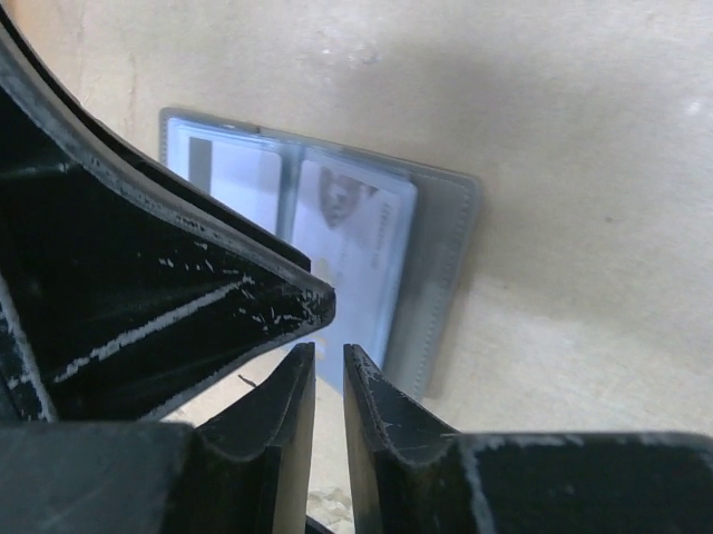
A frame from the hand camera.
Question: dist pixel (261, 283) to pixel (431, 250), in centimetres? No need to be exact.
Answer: It comes to 9 cm.

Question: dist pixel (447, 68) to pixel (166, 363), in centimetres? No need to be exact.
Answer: It comes to 14 cm.

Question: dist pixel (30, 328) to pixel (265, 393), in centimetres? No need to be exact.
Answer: It comes to 5 cm.

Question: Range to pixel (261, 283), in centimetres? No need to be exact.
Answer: Estimated at 13 cm.

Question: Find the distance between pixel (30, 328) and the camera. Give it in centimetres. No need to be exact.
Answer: Roughly 9 cm.

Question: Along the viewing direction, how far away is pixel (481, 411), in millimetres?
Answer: About 205 mm.

